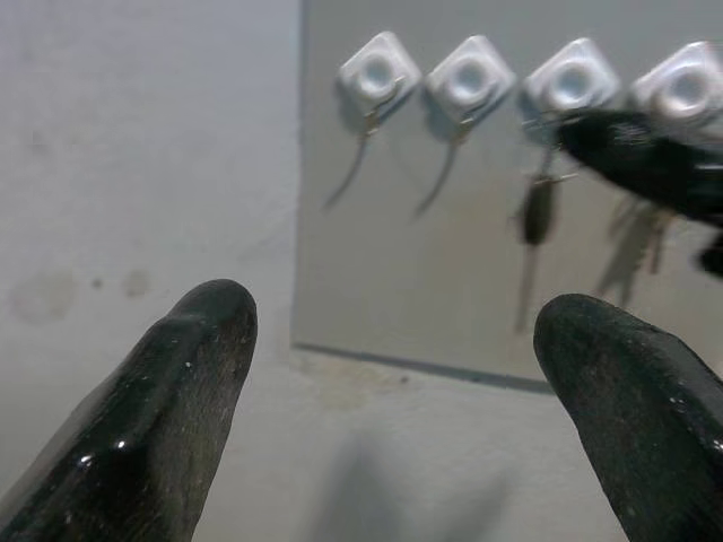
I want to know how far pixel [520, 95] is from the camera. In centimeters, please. 28.7 centimetres
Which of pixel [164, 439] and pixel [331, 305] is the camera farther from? pixel [331, 305]
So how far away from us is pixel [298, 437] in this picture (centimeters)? 38.6 centimetres
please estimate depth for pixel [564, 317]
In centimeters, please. 9.3 centimetres
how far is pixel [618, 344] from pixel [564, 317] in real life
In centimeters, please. 1.8 centimetres
